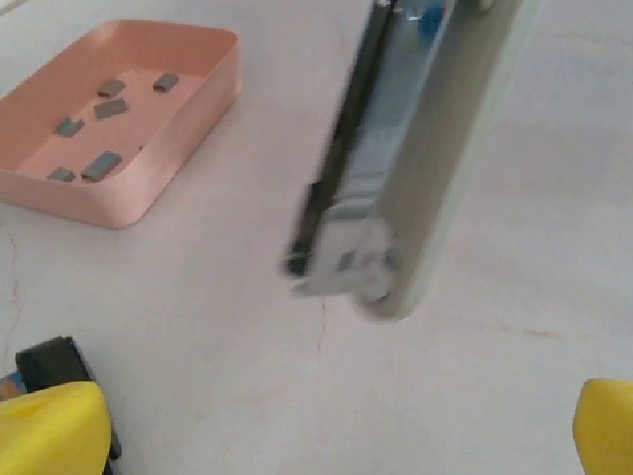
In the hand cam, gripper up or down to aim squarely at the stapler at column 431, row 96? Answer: up
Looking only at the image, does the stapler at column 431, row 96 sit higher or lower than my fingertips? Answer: higher
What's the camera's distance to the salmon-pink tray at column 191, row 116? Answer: approximately 34.8 cm
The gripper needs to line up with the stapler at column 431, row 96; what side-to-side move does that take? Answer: 2.5 cm right
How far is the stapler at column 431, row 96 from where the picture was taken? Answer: approximately 14.3 cm
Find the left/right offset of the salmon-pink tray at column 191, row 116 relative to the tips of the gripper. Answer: 9.8 cm left
